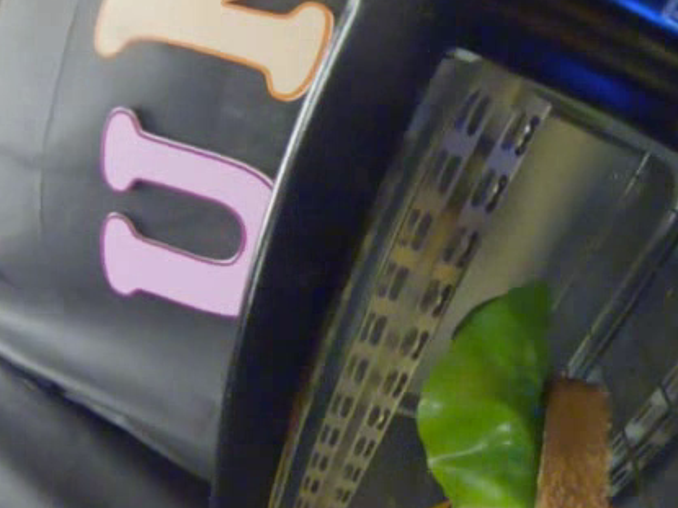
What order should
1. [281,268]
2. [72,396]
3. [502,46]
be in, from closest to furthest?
[502,46], [281,268], [72,396]

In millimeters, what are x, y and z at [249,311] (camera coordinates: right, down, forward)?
(-15, 10, 86)

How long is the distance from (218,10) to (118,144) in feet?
0.764

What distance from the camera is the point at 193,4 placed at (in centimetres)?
52.9

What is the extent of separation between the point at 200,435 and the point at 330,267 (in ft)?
2.952

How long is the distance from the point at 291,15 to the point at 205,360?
1.816 ft

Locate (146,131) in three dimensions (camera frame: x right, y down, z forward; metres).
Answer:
(-0.252, -0.172, 0.627)

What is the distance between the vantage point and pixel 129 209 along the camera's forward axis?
0.698 metres

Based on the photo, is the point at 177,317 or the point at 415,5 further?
the point at 177,317

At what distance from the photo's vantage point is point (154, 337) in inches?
31.41

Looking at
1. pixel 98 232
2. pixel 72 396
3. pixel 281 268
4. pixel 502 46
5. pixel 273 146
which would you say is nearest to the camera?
pixel 502 46

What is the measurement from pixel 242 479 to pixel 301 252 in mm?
63

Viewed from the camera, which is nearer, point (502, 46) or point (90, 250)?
point (502, 46)

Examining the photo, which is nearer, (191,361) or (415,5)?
(415,5)

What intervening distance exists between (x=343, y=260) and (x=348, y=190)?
1.2cm

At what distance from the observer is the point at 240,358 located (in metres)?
0.091

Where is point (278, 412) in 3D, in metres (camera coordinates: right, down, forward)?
(-0.012, 0.032, 0.095)

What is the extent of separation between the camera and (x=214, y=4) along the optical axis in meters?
0.524

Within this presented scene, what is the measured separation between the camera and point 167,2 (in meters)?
0.534

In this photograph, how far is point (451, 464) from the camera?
10.6 cm

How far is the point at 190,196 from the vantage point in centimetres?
66.0

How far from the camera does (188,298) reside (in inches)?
29.30

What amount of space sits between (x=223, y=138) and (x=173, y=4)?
0.198 metres
